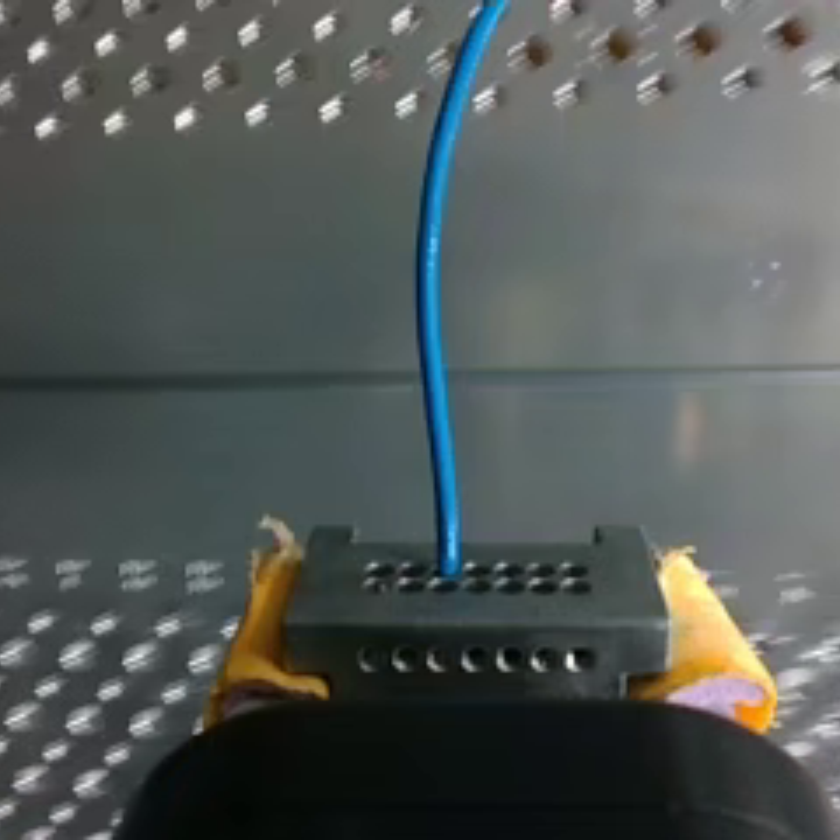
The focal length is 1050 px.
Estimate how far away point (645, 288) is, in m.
0.260
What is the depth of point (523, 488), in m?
0.274
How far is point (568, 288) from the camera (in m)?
0.264
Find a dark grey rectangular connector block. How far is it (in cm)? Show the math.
Location: (544, 624)
Endpoints: (288, 614), (666, 614)
Size in pixels = 666 − 288 = 378 px
Real size ≈ 4.2 cm
Distance = focal length × real size / size in pixels = 1050 × 4.2 / 378 = 11.7 cm
